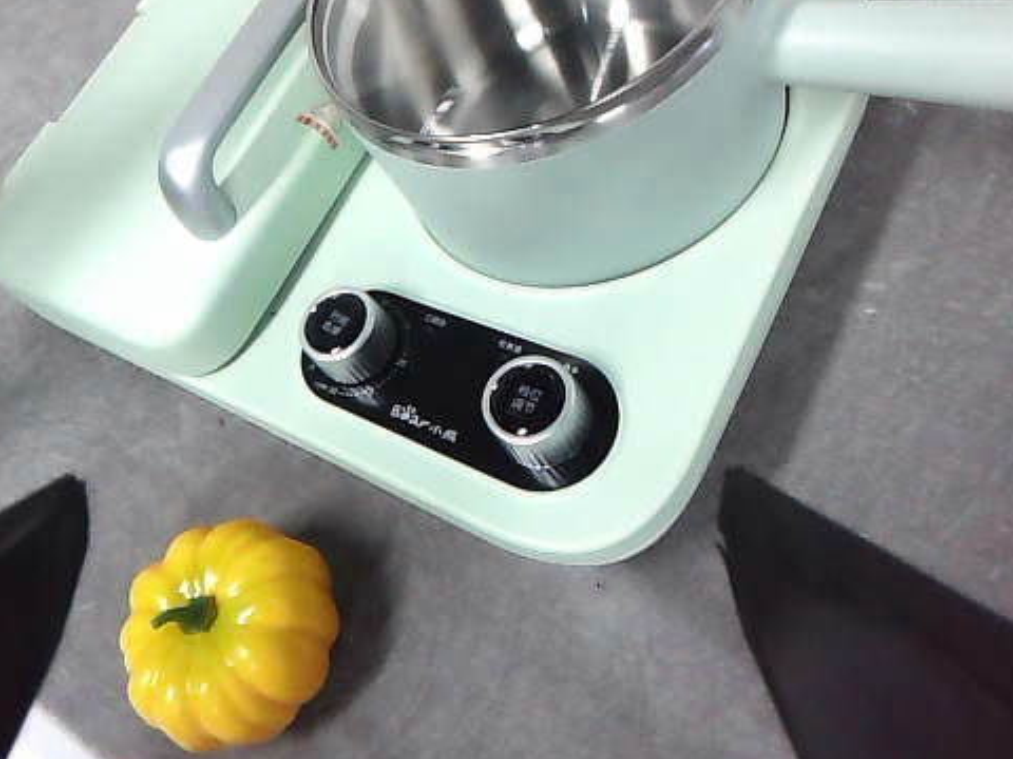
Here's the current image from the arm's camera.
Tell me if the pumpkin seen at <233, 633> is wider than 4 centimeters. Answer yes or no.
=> yes
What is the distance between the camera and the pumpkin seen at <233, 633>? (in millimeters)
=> around 340 millimeters
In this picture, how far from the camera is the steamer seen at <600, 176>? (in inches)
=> around 11.7 inches
